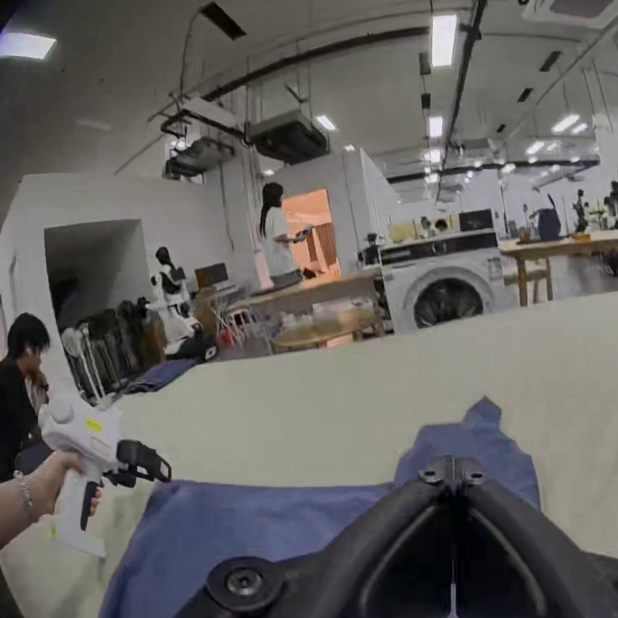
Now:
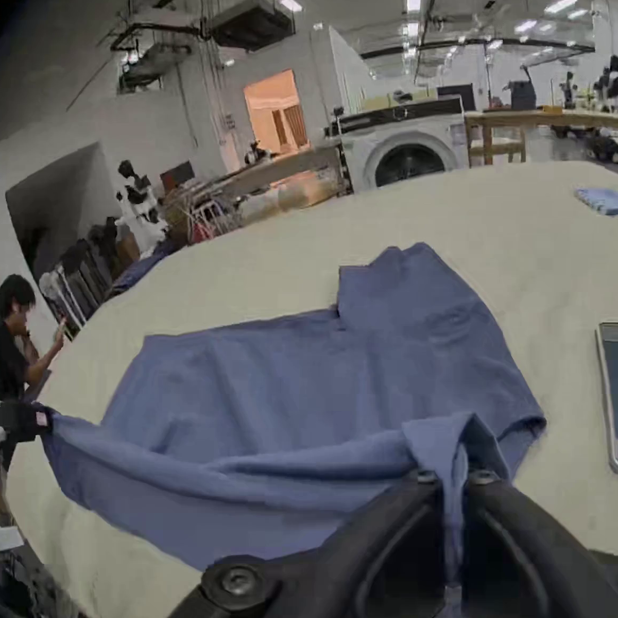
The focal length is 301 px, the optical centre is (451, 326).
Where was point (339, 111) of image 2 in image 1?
[372, 237]
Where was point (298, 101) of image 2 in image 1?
[330, 219]
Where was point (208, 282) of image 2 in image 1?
[249, 416]
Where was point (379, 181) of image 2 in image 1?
[417, 314]
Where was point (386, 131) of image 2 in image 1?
[426, 265]
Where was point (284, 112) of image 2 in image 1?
[316, 229]
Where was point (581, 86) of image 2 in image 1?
[592, 202]
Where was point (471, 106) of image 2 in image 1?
[490, 231]
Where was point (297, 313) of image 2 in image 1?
[371, 488]
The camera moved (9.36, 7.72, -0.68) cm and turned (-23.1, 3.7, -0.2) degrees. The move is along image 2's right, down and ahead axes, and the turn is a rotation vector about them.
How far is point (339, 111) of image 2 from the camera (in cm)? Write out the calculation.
Same point in image 1: (372, 237)
Lens distortion: too large to triangulate
Estimated depth ≈ 218.5 cm
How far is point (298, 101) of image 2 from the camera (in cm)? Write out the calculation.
Same point in image 1: (330, 219)
Lens distortion: too large to triangulate
Estimated depth ≈ 437.6 cm
